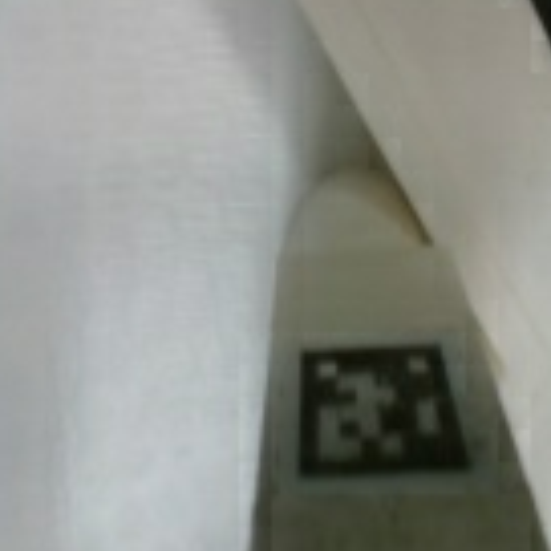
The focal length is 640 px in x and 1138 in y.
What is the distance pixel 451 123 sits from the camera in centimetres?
10.6

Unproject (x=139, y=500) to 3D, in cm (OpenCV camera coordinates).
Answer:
(-3.1, 2.9, 15.1)

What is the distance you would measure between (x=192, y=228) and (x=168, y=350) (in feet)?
0.055

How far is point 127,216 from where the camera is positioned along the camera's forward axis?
5.43 inches

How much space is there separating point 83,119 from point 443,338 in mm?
82

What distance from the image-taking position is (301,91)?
132 millimetres

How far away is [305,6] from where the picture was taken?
10.3 cm

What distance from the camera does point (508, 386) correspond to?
0.380 feet

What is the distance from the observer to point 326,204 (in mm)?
128

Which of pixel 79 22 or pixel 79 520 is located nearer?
pixel 79 22

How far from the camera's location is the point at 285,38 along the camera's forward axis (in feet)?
0.428

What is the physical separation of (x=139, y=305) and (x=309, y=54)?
0.047 m

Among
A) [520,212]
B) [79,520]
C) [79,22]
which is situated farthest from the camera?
[79,520]

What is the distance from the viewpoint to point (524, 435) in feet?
0.386

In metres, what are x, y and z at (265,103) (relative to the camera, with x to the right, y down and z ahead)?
(-0.002, -0.020, 0.133)

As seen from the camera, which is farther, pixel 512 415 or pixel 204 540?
pixel 204 540

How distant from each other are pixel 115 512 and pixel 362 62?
86 mm

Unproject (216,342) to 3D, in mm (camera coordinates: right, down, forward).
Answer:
(-13, 8, 143)

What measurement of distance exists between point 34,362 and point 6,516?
0.076 ft

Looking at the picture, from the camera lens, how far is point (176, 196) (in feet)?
0.449

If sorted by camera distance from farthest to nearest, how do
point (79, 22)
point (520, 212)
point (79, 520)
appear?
point (79, 520) > point (79, 22) > point (520, 212)

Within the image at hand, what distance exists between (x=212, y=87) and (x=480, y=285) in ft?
0.190
